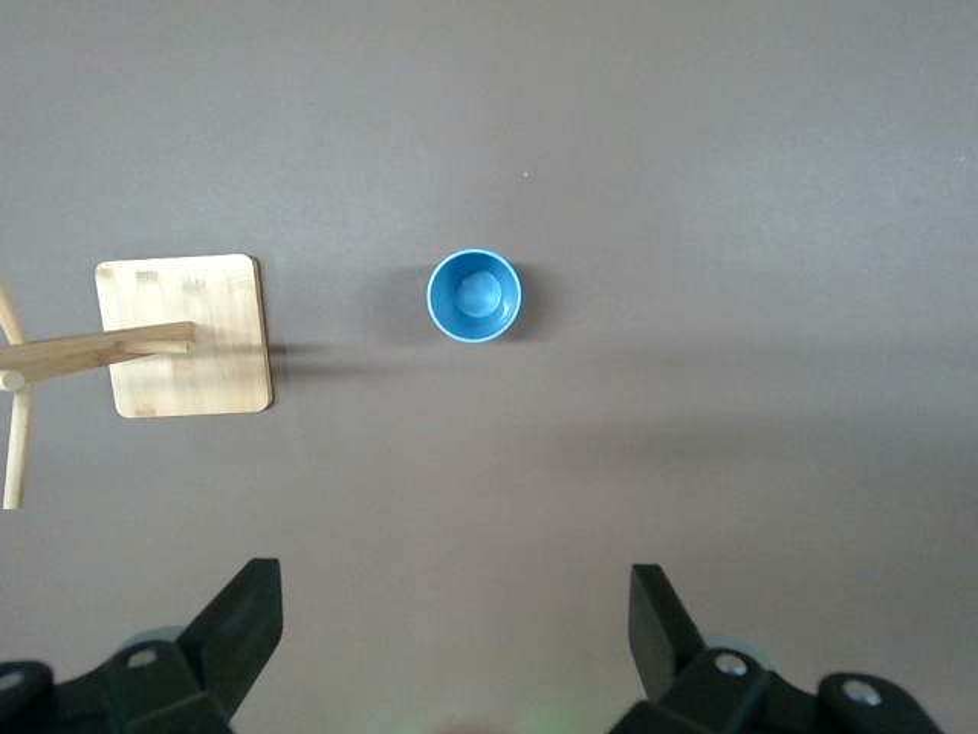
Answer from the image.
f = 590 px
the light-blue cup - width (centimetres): 8.5
